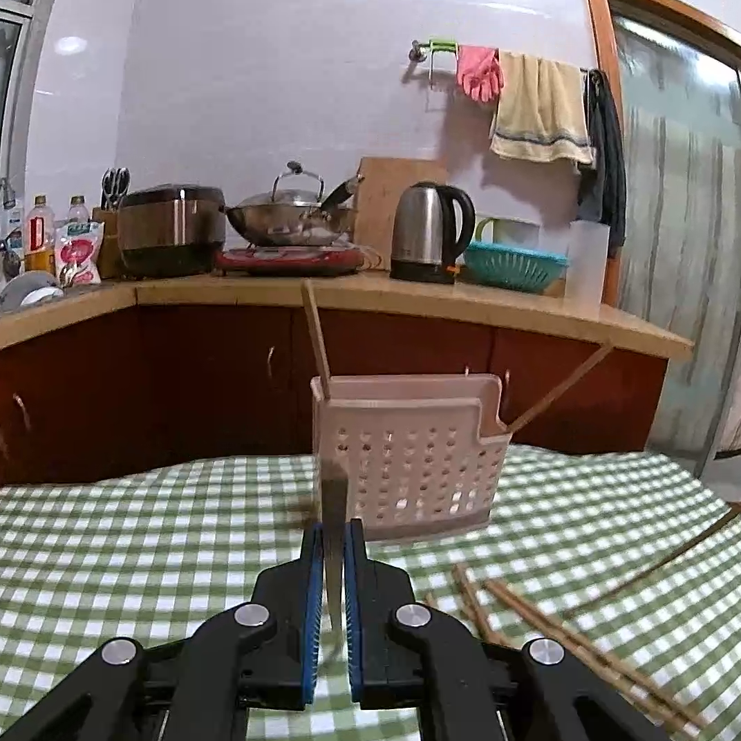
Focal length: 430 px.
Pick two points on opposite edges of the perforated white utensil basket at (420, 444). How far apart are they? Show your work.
True size ~ 15.2 cm
Opposite edges: (409, 375), (413, 536)
Size in the image = sqrt((413 - 409)**2 + (536 - 375)**2) = 161 px
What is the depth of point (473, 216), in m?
0.766
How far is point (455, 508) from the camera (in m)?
0.395
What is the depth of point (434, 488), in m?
0.373
